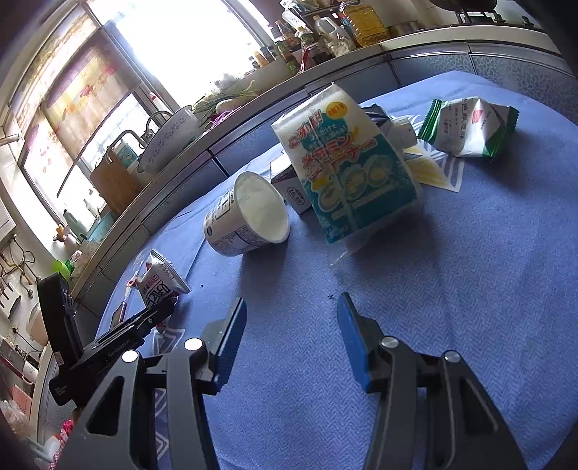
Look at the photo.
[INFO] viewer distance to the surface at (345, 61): 561 millimetres.
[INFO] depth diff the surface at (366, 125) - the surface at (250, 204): -72 millimetres.
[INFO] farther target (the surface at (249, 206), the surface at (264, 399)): The surface at (249, 206).
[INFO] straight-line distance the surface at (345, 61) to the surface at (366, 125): 738 millimetres.
